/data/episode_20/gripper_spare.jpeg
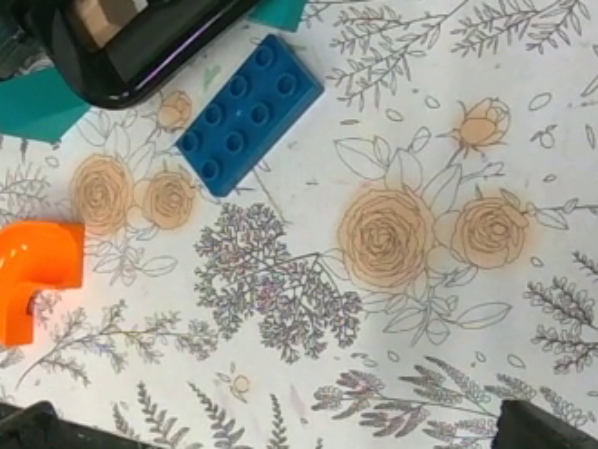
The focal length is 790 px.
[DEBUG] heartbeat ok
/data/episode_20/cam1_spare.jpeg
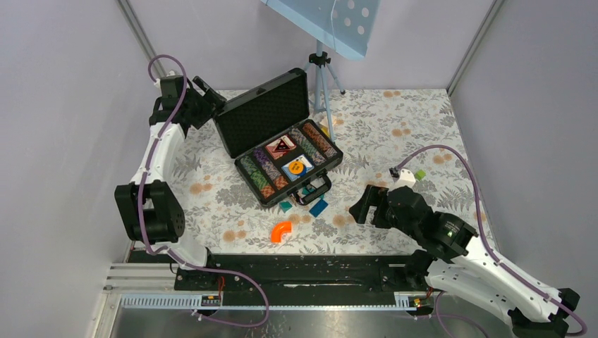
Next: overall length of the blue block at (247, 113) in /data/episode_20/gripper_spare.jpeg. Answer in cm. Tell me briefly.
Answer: It's about 6.3 centimetres long.
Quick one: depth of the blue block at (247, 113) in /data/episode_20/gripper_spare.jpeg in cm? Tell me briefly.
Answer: About 32.3 centimetres.
